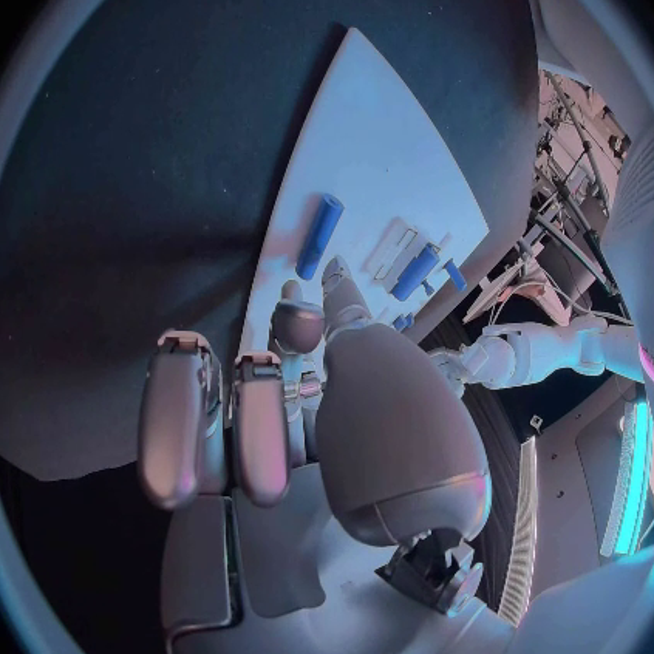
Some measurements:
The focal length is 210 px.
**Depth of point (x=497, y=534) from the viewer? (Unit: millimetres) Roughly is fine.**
1011 mm.

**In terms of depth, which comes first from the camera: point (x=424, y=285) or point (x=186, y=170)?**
Point (x=186, y=170).

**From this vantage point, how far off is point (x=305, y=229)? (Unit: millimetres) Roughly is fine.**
134 mm.

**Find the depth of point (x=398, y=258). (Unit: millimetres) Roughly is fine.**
194 mm.

